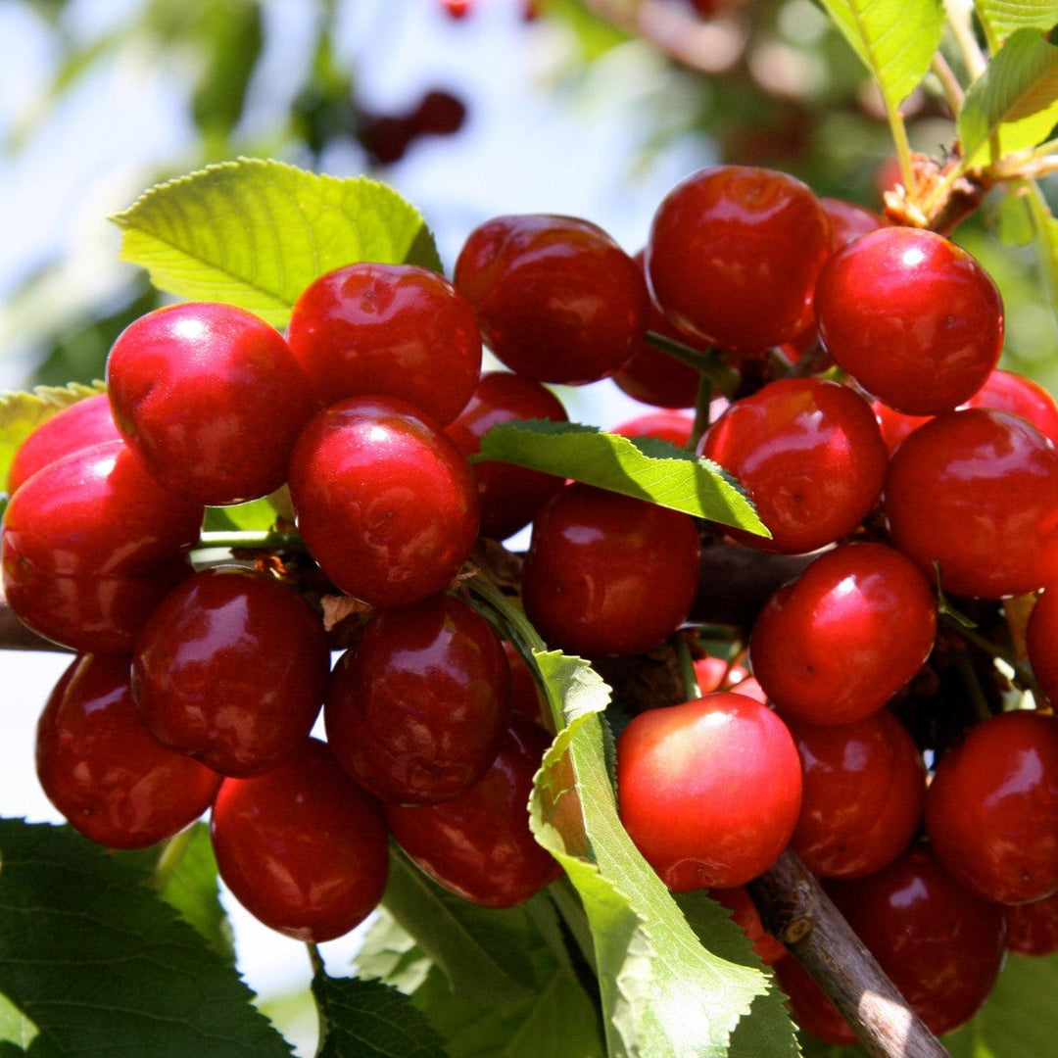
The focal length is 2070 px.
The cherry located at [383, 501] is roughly 2.3 cm across.
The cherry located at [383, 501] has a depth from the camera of 22.0 cm.
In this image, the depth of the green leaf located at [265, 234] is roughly 26.3 cm.
